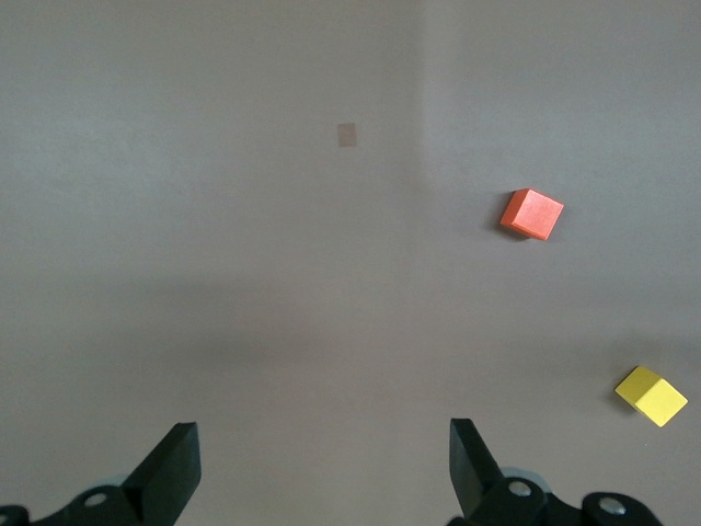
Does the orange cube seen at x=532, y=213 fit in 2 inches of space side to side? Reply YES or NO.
NO
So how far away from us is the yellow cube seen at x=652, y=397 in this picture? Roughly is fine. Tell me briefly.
Depth: 22 inches.
